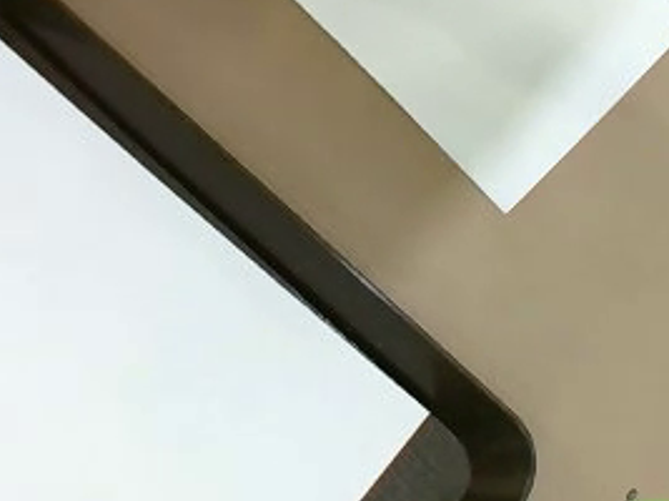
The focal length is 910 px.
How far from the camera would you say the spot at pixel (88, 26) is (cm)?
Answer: 44.9 cm from the camera.
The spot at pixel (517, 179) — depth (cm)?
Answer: Looks like 48.3 cm.
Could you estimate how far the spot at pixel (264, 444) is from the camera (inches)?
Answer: The camera is 15.8 in from the spot at pixel (264, 444).
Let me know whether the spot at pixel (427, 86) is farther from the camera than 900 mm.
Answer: no
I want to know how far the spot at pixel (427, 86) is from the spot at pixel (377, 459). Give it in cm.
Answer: approx 20.2 cm
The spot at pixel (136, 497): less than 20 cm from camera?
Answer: no
